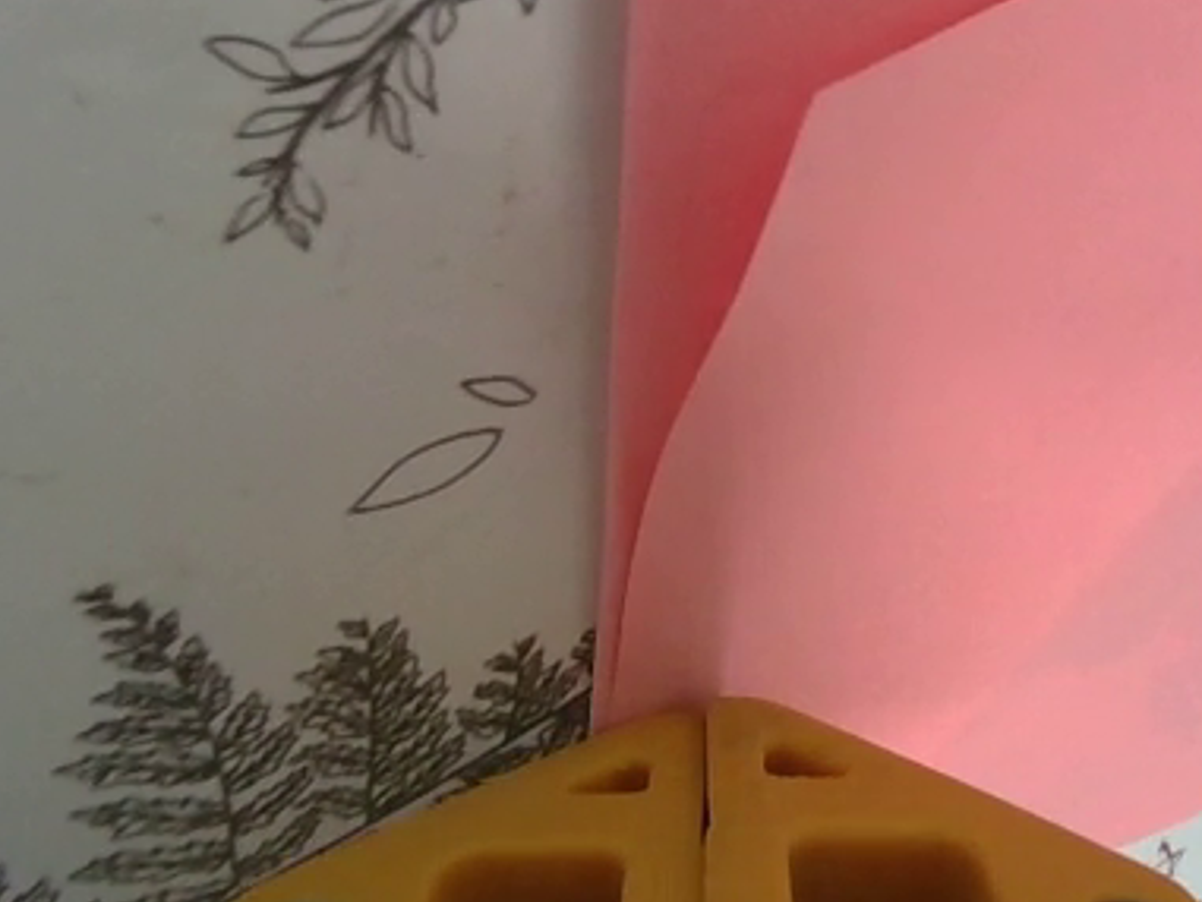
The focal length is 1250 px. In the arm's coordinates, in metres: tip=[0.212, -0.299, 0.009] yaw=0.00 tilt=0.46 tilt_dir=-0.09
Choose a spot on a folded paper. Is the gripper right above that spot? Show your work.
Folded paper: pixel (1105, 342)
Where the gripper would land: (696, 754)
Offset right in the image ≈ 0.035 m
Offset up in the image ≈ 0.027 m
Image right, in the arm's axes = (cos(yaw), sin(yaw)) = (cos(0.00), sin(0.00)) = (1.000, 0.000)
Image up, in the arm's axes = (-sin(yaw), cos(yaw)) = (0.000, 1.000)
Move = offset right × image right + offset up × image up = 0.035 × (1.000, 0.000) + 0.027 × (0.000, 1.000) = (0.035, 0.027) m
Target = tip + move = (0.212, -0.299) + (0.035, 0.027) = (0.247, -0.272) m
Distance to move = √(0.035² + 0.027²) = 0.044 m
Lined up (within 0.02 m)? 0.044 ≥ 0.02, so no
